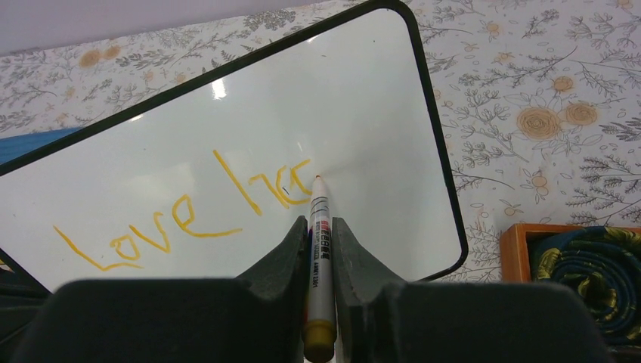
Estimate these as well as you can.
**Distance of the spot at pixel (11, 115) from camera < 1.2 meters? True or false?**
True

**What's the depth of the spot at pixel (345, 291) in this frame? Answer in a sentence.**
The spot at pixel (345, 291) sits about 0.073 meters away.

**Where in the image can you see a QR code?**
I can't tell, because I don't see any QR code.

**Where in the image do you see the marker, and how far from the camera (in m)?**
(319, 245), 0.122 meters

